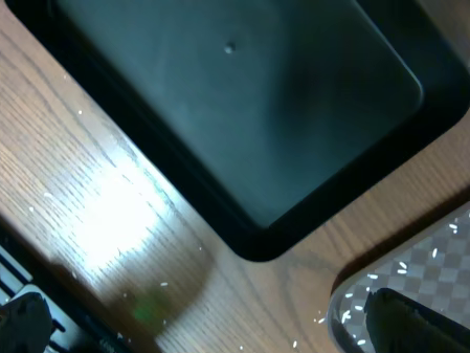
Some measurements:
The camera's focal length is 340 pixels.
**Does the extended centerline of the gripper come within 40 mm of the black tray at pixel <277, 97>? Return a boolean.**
False

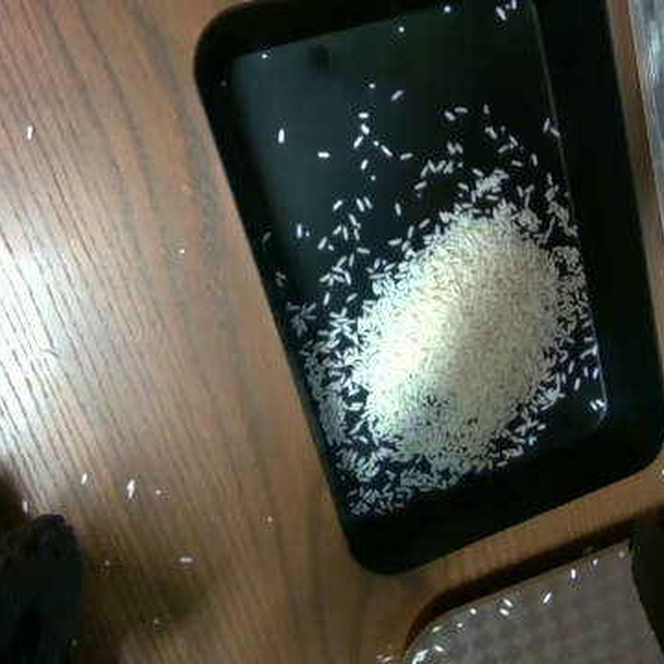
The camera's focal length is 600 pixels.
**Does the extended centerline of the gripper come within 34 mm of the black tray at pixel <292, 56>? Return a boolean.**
False

